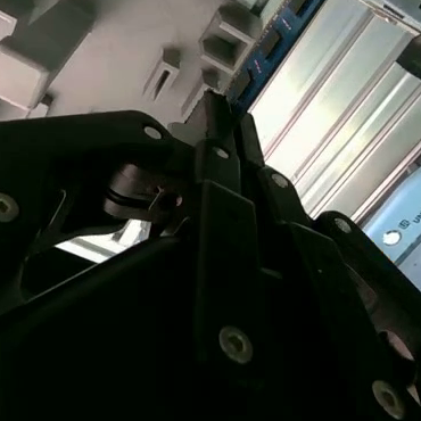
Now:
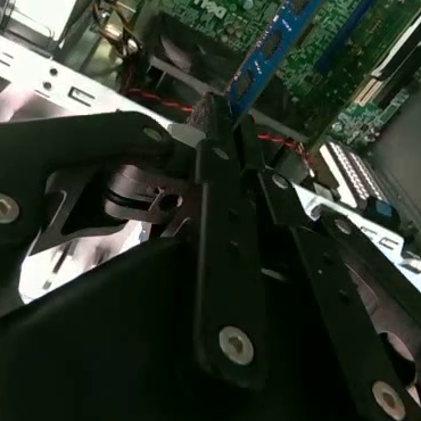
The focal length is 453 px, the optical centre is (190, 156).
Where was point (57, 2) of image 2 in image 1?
out of view
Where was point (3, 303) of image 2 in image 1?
on the gripper
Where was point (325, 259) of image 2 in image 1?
on the gripper
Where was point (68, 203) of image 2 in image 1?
on the gripper
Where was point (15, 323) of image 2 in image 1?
on the gripper
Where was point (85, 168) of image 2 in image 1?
on the gripper
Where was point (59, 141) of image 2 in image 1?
on the gripper
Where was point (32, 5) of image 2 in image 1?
out of view
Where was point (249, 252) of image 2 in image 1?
on the gripper
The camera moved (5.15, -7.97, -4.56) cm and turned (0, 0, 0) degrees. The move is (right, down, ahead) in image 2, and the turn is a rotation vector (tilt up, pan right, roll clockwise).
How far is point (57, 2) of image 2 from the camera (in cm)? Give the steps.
Same point in image 1: out of view, so can't triangulate
Depth by eye ≈ 19.4 cm
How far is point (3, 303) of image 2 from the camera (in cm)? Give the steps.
Same point in image 1: it moves with the camera, so can't triangulate
Depth by eye ≈ 7.3 cm
